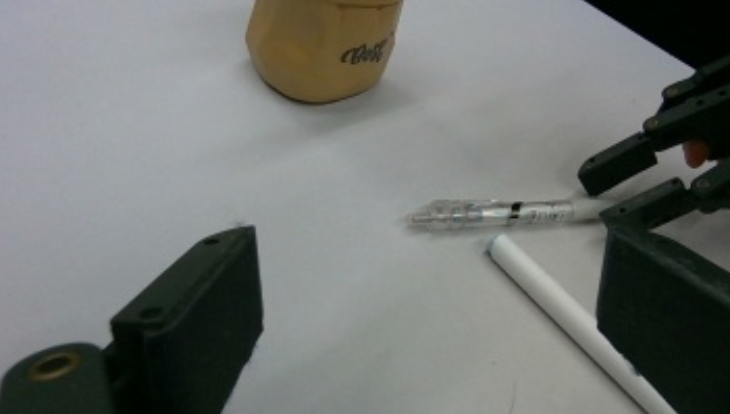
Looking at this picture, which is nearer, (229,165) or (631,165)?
(229,165)

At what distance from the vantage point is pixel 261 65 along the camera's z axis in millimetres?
254

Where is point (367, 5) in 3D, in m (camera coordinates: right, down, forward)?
(0.002, -0.100, 0.227)

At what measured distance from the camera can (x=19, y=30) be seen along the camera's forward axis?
0.251 meters

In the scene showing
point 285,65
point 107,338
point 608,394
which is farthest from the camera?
point 285,65

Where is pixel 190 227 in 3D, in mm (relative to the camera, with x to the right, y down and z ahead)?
(-71, 9, 188)

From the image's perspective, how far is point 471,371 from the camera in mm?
170

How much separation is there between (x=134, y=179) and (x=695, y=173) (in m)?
0.354

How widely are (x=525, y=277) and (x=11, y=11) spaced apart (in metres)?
0.305

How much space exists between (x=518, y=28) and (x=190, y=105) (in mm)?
314

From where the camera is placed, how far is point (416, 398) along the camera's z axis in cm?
15.9

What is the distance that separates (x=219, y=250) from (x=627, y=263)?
79 mm

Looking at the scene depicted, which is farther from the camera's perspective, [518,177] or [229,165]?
[518,177]

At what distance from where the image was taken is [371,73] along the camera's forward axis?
0.266 meters

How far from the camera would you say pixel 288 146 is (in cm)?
23.5

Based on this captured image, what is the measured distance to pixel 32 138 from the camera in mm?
203

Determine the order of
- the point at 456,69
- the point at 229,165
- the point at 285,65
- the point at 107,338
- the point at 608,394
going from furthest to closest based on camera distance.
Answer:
the point at 456,69 → the point at 285,65 → the point at 229,165 → the point at 608,394 → the point at 107,338

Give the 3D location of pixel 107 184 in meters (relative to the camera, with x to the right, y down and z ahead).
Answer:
(-0.107, -0.009, 0.195)

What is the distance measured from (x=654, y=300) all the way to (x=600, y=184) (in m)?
0.195

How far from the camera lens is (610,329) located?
0.090m

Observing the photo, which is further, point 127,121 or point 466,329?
point 127,121

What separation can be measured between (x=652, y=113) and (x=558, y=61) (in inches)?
3.50

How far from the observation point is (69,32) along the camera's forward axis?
0.260m
